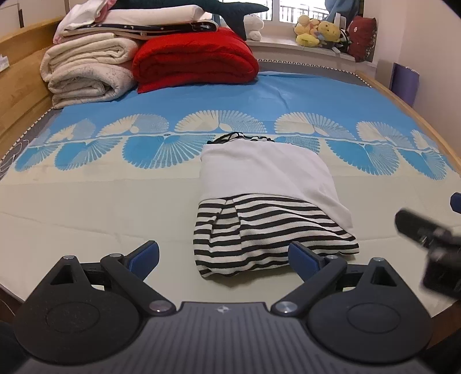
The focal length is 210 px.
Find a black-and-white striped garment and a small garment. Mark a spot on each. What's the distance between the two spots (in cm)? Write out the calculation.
Black-and-white striped garment: at (242, 233), depth ≈ 30.0 cm
Small garment: at (268, 195), depth ≈ 34.0 cm
Gap across the image ≈ 6.9 cm
Depth gap = 34.0 - 30.0 = 4.0 cm
Straight-line distance = sqrt(gap across the image^2 + depth gap^2) = sqrt(6.9^2 + 4.0^2) = 8.0 cm
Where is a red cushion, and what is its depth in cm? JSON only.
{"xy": [357, 33], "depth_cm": 99.9}
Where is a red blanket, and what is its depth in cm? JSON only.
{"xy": [172, 60], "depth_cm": 79.3}
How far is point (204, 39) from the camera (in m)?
0.763
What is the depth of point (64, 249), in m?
0.347
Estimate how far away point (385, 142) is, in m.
0.583
